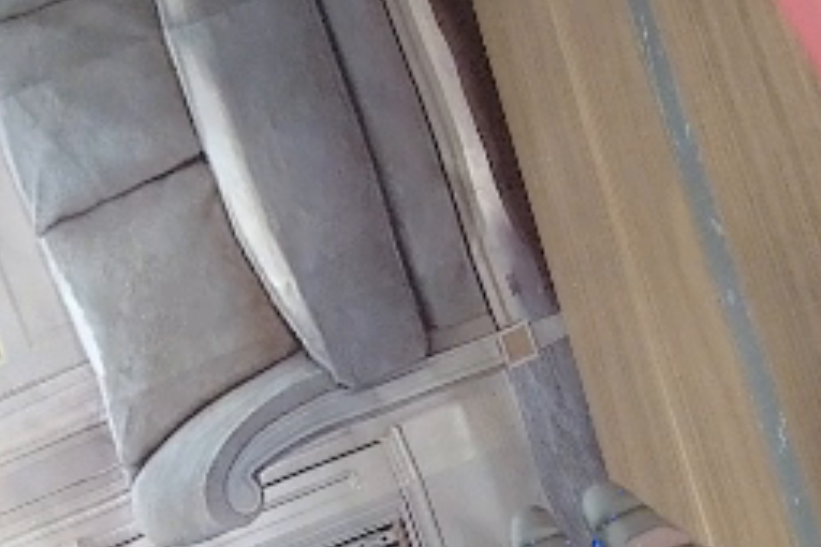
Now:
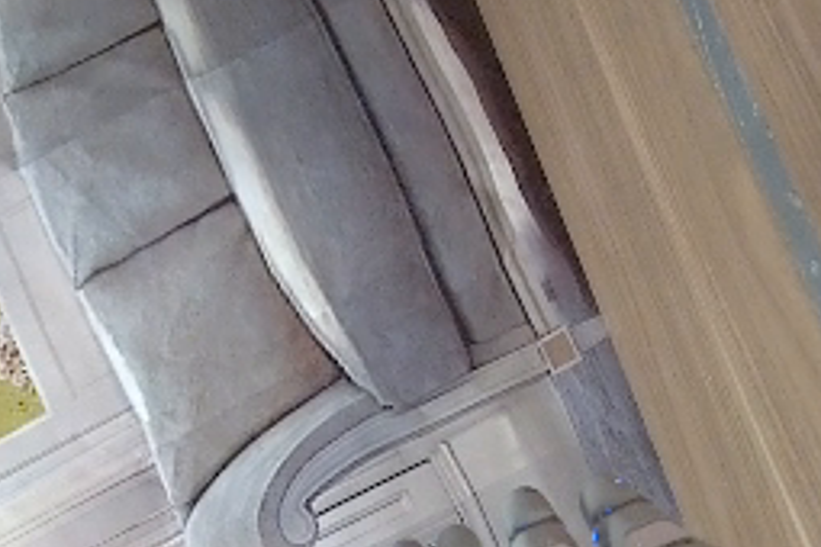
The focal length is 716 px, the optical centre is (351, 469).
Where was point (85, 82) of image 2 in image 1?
[62, 21]
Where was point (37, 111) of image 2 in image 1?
[10, 47]
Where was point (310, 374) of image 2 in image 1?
[269, 345]
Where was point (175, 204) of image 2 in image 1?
[144, 158]
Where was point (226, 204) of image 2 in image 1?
[196, 162]
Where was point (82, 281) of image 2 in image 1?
[44, 228]
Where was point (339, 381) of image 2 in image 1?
[297, 354]
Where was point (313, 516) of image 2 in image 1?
[260, 487]
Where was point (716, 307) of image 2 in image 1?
[652, 321]
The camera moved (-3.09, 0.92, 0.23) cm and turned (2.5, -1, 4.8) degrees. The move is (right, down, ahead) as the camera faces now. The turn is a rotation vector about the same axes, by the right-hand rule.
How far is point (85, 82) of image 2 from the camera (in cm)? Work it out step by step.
Match in image 1: (62, 21)
Lens distortion: small, but non-square pixels can throw off triangulation
Estimated depth ≈ 64.6 cm
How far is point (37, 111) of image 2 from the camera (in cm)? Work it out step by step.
Match in image 1: (10, 47)
Lens distortion: small, but non-square pixels can throw off triangulation
Estimated depth ≈ 64.0 cm
